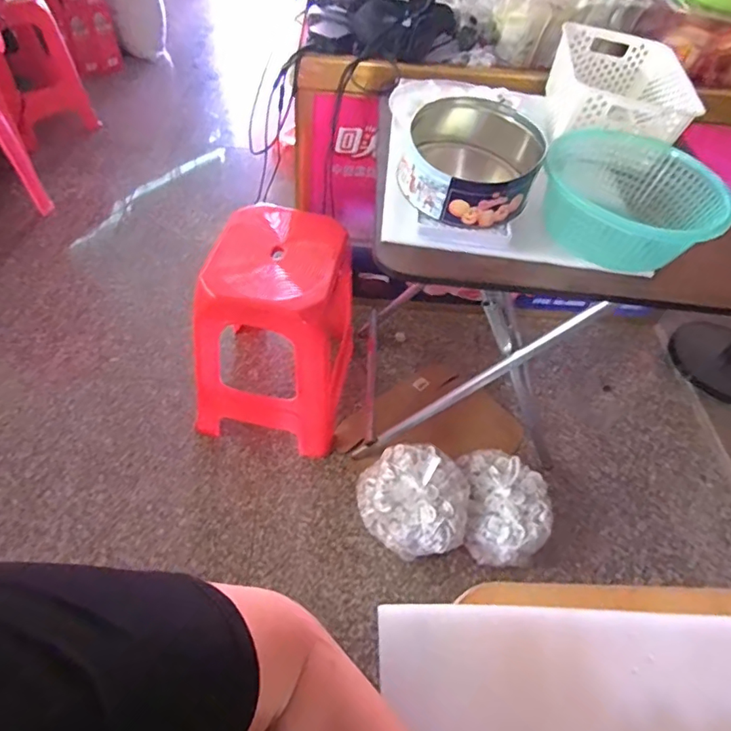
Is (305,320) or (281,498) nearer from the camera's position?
(305,320)

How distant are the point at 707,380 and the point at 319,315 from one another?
128.1cm

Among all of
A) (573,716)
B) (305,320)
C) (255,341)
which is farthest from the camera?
(255,341)

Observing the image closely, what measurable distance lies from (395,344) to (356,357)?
12.5 centimetres

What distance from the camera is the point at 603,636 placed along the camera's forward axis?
35.7 cm

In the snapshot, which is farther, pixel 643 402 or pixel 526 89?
pixel 643 402

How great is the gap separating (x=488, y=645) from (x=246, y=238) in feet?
2.786

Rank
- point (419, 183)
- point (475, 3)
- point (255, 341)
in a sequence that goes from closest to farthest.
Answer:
1. point (419, 183)
2. point (475, 3)
3. point (255, 341)

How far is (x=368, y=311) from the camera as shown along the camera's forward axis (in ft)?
4.827

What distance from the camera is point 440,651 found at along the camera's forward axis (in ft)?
1.198

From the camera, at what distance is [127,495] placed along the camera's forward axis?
111.7 centimetres

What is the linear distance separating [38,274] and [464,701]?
1650mm

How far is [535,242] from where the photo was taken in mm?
688

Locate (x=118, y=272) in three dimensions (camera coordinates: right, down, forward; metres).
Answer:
(-0.796, -0.300, 1.544)

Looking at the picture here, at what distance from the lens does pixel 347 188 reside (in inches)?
47.21

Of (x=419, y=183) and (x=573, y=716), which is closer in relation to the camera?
(x=573, y=716)

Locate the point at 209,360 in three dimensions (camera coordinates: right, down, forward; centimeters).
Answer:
(-33.3, -1.0, 102.9)

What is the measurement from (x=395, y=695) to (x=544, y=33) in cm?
118.8

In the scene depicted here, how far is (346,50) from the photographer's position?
3.414 ft

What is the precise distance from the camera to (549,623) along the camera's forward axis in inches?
14.19

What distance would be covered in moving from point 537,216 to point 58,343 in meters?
1.283

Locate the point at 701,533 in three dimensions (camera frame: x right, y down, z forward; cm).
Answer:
(81.4, 40.7, 124.2)

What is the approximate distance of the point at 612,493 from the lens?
4.178 ft
